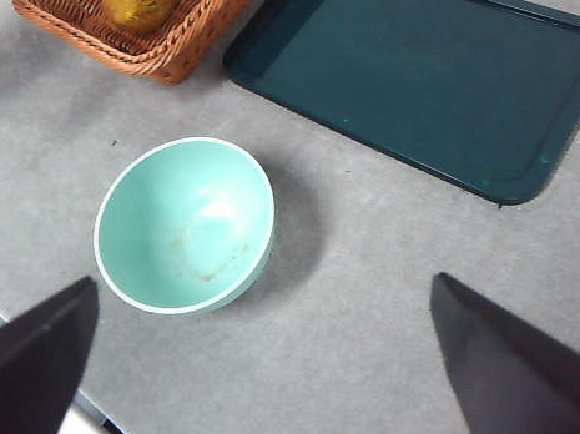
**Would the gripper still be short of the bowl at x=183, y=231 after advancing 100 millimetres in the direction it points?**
Yes.

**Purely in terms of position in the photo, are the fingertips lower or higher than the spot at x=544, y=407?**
In the photo, the fingertips appear higher than the spot at x=544, y=407.

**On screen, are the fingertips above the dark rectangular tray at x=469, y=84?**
No.

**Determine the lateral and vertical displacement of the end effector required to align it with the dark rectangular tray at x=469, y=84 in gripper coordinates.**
The alignment correction needed for the dark rectangular tray at x=469, y=84 in the gripper frame is 151 millimetres right and 27 millimetres down.

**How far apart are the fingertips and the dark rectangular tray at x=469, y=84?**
The fingertips are 339 millimetres from the dark rectangular tray at x=469, y=84.

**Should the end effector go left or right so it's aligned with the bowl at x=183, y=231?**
From what I can see, left.

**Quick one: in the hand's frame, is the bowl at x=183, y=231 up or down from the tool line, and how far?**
The TCP, moving up or down in the gripper's frame to center on the bowl at x=183, y=231, needs to go 126 millimetres down.

